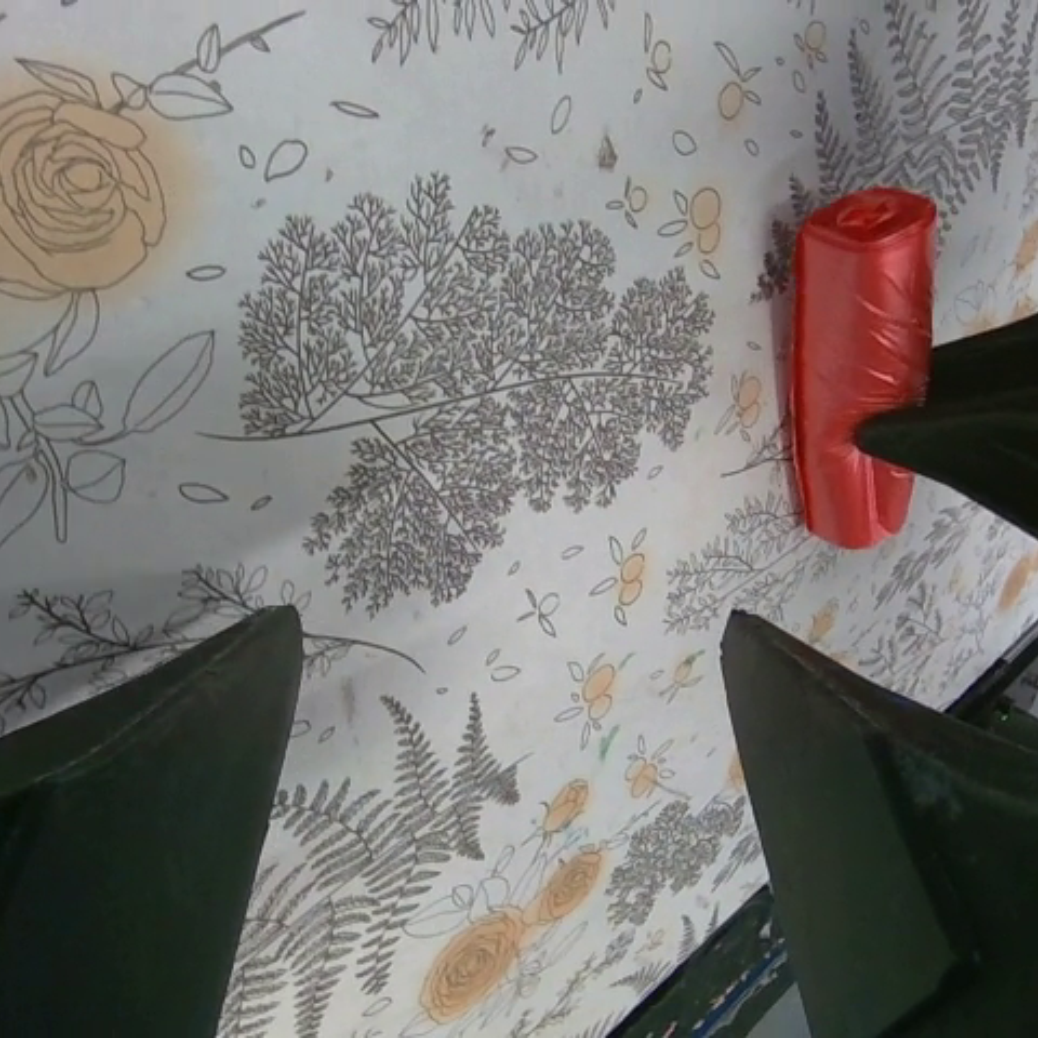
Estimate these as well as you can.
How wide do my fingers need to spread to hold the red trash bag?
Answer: 3.8 centimetres
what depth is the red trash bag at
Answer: 21.0 centimetres
